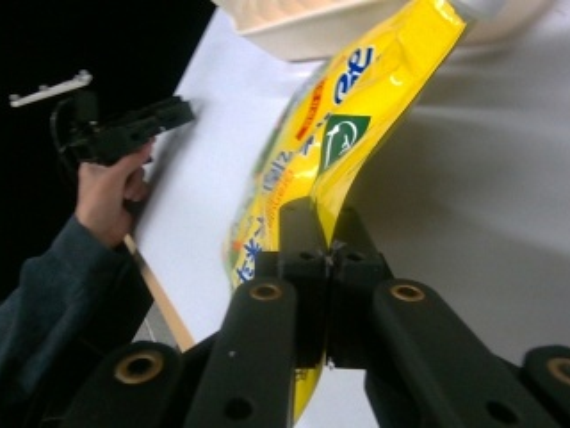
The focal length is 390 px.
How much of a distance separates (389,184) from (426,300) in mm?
133

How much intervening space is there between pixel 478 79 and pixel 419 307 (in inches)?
5.92

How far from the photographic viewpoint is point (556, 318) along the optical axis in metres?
0.124

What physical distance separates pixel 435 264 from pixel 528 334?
0.042m

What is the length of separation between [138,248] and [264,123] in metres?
0.242

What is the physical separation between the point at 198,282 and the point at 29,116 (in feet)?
3.061

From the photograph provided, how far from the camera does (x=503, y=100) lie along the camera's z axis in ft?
0.542

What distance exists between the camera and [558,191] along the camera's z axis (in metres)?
0.137

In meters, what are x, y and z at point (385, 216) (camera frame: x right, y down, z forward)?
(0.049, 0.001, 0.190)

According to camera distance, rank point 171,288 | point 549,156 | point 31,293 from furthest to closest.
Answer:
point 31,293 → point 171,288 → point 549,156

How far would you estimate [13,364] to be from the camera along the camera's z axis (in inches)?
16.06

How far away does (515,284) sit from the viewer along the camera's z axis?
13.6 cm

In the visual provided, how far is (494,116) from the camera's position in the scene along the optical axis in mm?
166

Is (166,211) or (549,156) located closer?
(549,156)

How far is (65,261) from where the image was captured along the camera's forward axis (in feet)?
1.371

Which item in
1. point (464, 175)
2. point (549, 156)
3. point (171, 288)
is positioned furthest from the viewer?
point (171, 288)

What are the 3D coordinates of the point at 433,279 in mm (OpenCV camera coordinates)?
(61, 27, 159)

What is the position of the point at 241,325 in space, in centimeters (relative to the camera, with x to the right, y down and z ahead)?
(-0.7, 1.8, 6.3)

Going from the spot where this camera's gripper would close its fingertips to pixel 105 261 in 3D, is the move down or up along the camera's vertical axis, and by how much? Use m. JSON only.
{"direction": "down", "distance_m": 0.046}

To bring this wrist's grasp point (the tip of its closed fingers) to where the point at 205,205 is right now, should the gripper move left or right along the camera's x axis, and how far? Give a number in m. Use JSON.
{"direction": "left", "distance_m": 0.078}

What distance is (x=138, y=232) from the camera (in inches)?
18.36

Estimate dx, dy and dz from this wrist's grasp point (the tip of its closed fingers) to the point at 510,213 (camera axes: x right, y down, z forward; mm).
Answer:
(78, -7, 34)

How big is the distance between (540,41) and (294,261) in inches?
6.06

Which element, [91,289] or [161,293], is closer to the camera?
[161,293]

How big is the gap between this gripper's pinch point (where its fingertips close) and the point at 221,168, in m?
0.256

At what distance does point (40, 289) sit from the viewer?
0.415 metres

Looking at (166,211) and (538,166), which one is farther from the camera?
(166,211)
